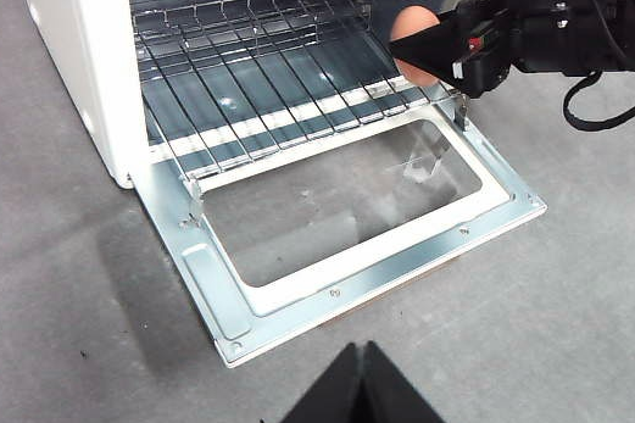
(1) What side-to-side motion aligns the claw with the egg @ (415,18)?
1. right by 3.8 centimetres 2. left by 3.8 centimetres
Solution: 1
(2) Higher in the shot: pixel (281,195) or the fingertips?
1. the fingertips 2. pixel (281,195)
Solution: 2
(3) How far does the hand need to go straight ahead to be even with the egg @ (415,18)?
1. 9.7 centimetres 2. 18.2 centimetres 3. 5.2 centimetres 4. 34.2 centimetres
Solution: 4
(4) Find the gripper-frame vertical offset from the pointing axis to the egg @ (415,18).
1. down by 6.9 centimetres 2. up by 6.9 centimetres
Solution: 2
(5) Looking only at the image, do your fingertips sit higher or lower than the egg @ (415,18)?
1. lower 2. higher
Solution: 1
